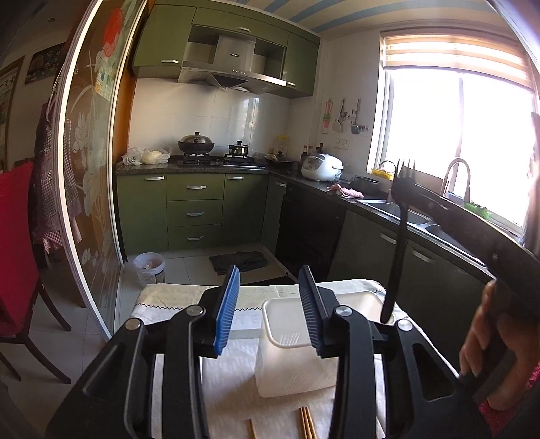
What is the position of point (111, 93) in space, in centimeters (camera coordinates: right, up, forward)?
(-98.6, 80.7, 83.7)

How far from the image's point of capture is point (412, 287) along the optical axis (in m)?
0.736

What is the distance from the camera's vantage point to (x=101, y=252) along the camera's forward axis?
0.879 m

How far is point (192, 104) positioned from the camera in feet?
5.602

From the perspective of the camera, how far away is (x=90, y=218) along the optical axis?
0.749 metres

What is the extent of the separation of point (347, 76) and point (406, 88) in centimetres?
59.5

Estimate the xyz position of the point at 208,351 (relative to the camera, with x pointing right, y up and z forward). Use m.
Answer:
(-0.021, -0.046, 0.061)

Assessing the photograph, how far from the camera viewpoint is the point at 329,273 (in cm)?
122.8

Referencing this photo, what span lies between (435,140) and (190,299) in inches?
66.45

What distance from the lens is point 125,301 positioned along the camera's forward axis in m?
1.083

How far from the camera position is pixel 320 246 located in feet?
4.233

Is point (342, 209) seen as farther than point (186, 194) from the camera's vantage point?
No

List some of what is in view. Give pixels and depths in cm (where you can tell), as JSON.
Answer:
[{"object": "cloth-covered table", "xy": [176, 297], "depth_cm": 37.8}, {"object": "white plastic container", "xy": [287, 368], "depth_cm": 17.0}, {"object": "black plastic fork", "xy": [401, 236]}]

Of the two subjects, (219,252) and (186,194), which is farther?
(219,252)

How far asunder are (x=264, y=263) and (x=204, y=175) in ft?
2.938

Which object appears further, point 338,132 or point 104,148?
point 338,132

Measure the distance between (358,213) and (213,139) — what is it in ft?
5.226

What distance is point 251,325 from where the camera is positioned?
1.144 feet
